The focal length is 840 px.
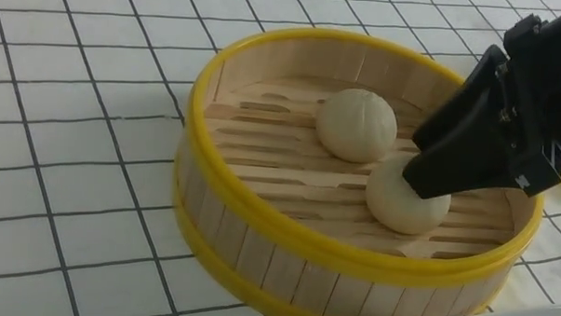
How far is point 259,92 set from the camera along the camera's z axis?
0.555m

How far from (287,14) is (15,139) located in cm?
26.7

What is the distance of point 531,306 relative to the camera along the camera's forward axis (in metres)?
0.507

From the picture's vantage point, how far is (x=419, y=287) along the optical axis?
1.406 ft

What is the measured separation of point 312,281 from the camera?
1.413ft

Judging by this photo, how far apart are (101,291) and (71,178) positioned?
8.3 cm

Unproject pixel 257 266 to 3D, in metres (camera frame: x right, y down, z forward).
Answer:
(-0.012, 0.057, 0.440)

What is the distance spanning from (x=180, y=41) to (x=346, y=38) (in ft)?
0.406

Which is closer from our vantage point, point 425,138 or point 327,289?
point 327,289

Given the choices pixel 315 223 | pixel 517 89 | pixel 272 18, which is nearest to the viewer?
pixel 517 89

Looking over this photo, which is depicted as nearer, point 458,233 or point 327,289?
point 327,289

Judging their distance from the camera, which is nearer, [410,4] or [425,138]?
[425,138]

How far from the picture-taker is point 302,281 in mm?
432

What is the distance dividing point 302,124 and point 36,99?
0.162 m

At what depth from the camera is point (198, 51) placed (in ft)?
2.036

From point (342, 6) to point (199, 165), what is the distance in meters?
0.317

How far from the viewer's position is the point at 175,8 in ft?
2.152

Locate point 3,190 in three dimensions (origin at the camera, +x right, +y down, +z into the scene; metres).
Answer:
(-0.148, 0.019, 0.475)

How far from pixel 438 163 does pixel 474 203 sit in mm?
75

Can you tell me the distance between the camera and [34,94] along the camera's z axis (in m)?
0.541

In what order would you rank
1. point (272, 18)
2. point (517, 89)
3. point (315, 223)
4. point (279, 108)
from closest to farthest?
1. point (517, 89)
2. point (315, 223)
3. point (279, 108)
4. point (272, 18)

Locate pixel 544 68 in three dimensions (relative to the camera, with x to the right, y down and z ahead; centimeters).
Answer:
(13.3, -4.5, 41.7)

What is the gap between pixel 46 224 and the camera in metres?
0.465
